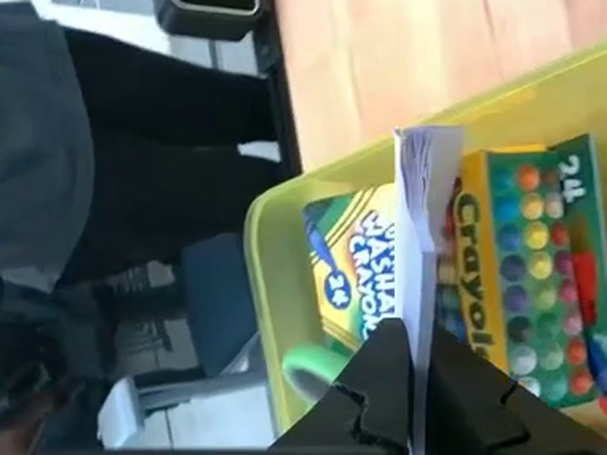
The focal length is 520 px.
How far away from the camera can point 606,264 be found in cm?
12.7

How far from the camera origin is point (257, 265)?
0.234 m

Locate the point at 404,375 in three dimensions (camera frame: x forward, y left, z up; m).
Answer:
(0.076, -0.015, -0.022)

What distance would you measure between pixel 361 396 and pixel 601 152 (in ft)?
0.355

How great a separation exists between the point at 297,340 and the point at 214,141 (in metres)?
0.658

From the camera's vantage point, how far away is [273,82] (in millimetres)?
280

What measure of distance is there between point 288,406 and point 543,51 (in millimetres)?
172

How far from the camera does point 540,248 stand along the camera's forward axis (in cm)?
13.2

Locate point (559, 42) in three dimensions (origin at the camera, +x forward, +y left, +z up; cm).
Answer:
(14.5, -7.4, 5.4)

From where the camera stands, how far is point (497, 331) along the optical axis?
0.429 ft

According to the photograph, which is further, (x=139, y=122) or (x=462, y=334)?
(x=139, y=122)

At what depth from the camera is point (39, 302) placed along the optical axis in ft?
3.590

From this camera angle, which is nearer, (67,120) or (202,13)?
(202,13)

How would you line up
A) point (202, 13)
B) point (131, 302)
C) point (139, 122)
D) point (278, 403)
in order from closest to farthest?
point (278, 403) < point (202, 13) < point (139, 122) < point (131, 302)

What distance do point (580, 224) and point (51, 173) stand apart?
2.258ft

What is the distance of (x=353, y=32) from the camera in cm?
22.3

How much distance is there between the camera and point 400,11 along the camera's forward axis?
0.199m

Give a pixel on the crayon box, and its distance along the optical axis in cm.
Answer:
(529, 272), 13.1 cm
